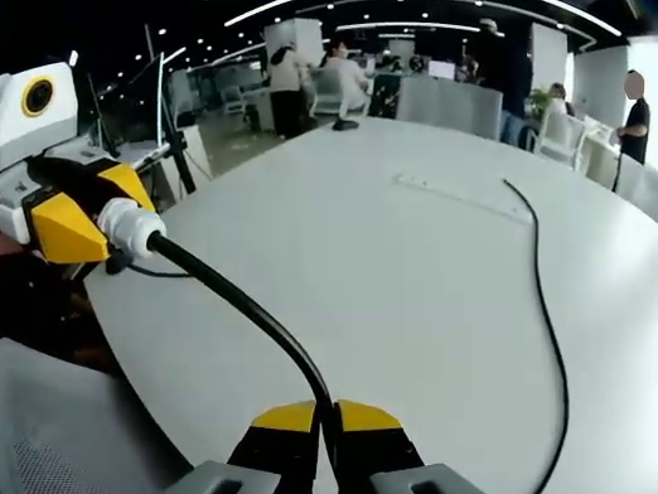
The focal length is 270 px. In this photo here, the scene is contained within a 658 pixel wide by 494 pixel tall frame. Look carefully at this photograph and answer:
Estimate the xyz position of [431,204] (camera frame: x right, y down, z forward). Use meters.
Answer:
(0.190, -0.081, 0.466)

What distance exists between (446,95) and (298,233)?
95.3cm

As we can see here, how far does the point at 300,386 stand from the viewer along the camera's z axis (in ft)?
0.748

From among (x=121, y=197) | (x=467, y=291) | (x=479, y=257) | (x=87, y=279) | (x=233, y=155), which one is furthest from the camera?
(x=233, y=155)

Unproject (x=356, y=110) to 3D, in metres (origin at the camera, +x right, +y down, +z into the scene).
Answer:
(0.288, -1.418, 2.494)

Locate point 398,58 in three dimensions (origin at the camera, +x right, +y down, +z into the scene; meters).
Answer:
(1.141, -3.060, 3.406)

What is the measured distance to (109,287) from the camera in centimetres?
36.4

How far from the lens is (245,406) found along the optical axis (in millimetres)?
212

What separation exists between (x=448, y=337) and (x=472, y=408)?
0.277ft

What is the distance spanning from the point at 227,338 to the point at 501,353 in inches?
12.12

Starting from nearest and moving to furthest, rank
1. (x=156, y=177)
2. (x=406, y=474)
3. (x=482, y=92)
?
(x=406, y=474) → (x=482, y=92) → (x=156, y=177)

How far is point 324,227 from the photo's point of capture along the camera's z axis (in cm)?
43.2

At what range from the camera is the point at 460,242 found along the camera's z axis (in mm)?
375

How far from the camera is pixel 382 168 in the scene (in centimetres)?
61.1

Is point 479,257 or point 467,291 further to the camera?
point 479,257

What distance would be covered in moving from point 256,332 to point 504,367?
27.8cm

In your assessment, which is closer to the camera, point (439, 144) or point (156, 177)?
point (439, 144)

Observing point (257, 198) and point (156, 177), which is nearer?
point (257, 198)

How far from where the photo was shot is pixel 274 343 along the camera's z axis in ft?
0.882

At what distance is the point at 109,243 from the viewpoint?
0.088 meters

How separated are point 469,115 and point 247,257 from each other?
1.028 meters

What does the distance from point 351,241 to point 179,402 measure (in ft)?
1.028

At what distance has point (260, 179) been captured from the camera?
2.050 feet
